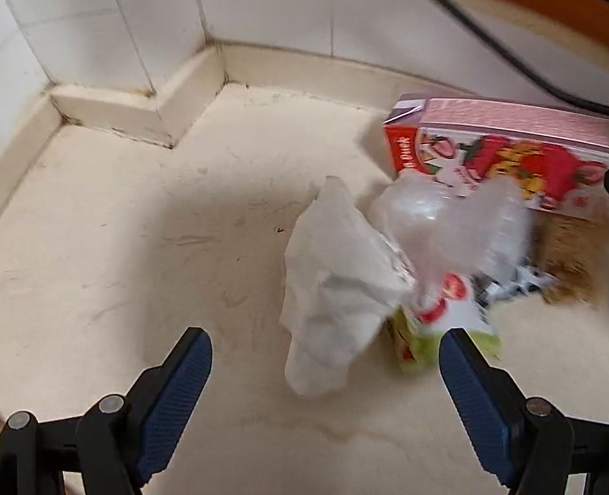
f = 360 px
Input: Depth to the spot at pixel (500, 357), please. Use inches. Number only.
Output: 6.7
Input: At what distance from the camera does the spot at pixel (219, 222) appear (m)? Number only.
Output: 0.218
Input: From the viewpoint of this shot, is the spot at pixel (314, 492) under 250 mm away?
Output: yes
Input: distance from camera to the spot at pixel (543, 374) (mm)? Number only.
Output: 162
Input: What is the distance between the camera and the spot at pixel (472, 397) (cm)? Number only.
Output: 8.1
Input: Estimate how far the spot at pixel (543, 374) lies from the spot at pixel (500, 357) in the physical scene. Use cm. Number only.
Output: 3.2
